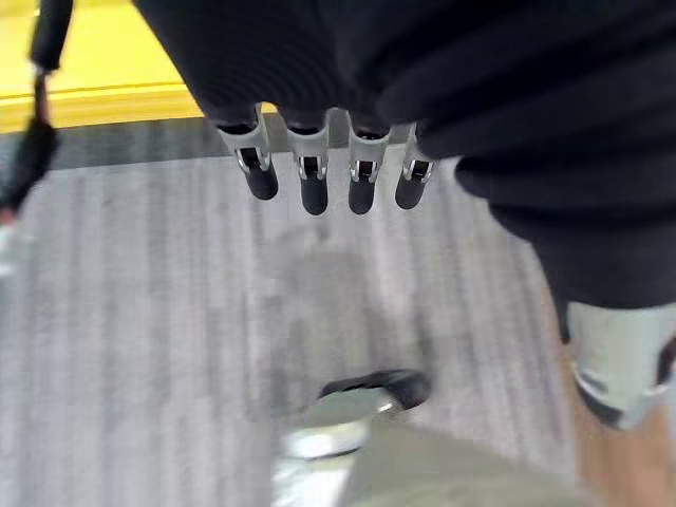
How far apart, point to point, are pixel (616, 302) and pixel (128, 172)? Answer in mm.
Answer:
approx. 724 mm
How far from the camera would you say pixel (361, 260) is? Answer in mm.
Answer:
approx. 614 mm
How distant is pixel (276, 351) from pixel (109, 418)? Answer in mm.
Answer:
approx. 278 mm
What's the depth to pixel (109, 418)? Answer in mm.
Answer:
approx. 526 mm
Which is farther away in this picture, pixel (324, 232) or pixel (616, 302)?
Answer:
pixel (324, 232)
